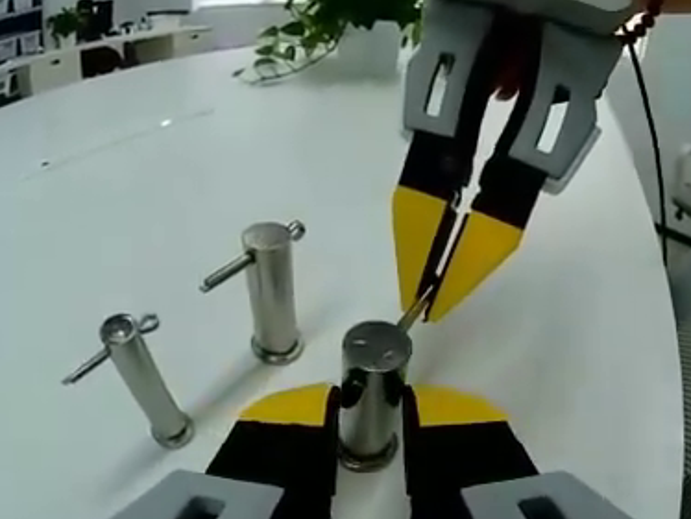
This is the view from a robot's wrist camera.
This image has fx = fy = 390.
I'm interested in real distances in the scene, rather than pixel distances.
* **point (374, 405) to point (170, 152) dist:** 0.360 m
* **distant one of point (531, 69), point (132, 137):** point (132, 137)
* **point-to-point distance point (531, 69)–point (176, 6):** 4.846 m
